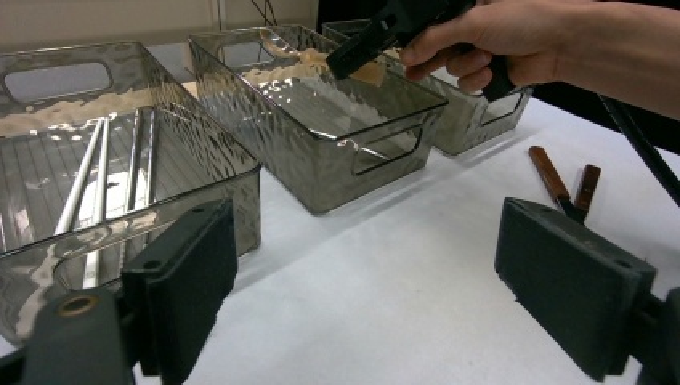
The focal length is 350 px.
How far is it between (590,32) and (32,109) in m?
0.479

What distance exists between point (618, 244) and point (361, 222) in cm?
23.7

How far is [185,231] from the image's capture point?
80mm

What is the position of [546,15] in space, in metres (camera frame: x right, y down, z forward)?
(0.134, -0.115, 0.224)

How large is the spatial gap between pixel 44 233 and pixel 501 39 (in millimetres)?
353

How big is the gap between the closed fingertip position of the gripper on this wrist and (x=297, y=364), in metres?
0.134

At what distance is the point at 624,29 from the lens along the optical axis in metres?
0.211

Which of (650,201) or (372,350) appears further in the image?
(650,201)

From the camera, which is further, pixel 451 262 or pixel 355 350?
pixel 451 262

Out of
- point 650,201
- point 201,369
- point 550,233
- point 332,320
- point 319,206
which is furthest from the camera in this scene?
point 650,201

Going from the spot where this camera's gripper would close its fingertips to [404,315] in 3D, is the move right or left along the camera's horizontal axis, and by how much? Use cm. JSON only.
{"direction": "right", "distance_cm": 3.4}

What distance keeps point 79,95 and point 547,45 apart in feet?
1.411

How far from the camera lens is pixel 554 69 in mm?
241

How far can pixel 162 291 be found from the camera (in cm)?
6.3

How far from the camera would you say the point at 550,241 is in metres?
0.079

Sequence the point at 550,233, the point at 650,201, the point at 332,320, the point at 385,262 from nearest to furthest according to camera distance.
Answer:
the point at 550,233 → the point at 332,320 → the point at 385,262 → the point at 650,201

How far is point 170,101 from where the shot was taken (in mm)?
334

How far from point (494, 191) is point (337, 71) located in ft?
0.653

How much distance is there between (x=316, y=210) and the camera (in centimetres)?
29.5

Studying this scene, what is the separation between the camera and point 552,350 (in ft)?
0.745

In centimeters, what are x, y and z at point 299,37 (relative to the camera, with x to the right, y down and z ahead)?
(-5.6, -21.2, 47.3)

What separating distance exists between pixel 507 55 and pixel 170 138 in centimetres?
31.8

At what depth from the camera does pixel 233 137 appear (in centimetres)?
23.9

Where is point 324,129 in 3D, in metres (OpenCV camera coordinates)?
(-0.018, -0.075, 0.410)

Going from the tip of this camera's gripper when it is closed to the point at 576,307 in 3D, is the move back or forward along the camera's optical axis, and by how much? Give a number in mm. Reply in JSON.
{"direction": "back", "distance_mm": 41}

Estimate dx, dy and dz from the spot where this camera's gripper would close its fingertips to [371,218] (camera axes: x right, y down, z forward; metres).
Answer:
(0.018, 0.015, 0.191)

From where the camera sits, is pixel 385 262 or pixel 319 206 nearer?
pixel 385 262
